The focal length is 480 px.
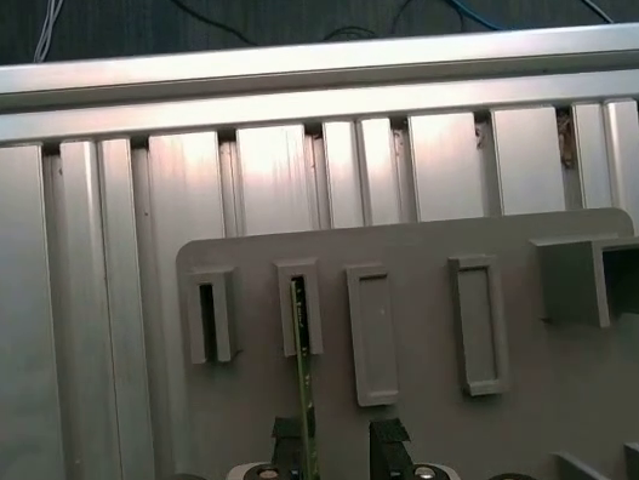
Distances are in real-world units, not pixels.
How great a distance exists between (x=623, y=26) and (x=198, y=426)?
27.3cm

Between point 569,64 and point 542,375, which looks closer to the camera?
point 542,375

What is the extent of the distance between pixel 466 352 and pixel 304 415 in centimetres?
7.4

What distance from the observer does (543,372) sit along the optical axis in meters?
0.214

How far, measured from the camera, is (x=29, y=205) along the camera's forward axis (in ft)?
0.699

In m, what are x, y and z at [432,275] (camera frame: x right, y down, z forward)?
(0.050, 0.016, 0.213)

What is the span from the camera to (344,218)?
0.221m

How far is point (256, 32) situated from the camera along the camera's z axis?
108.2cm

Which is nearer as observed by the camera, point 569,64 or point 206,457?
point 206,457

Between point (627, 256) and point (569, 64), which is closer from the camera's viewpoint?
point (627, 256)

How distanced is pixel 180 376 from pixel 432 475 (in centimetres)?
13.4

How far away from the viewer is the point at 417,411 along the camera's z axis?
0.685 feet

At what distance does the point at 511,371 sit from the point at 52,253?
21.3 centimetres

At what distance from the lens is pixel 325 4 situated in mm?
1096

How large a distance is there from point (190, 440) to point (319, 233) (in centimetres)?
10.7

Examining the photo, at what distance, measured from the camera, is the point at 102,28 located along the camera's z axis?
1064 millimetres

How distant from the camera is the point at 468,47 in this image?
0.229 m

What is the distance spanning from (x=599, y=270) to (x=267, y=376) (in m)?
0.138

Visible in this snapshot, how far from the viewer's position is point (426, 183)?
0.224 meters

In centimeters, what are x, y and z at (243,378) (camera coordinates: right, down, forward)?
(-3.3, 6.0, 20.6)

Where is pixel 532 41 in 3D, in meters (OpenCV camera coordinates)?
(0.101, -0.094, 0.232)
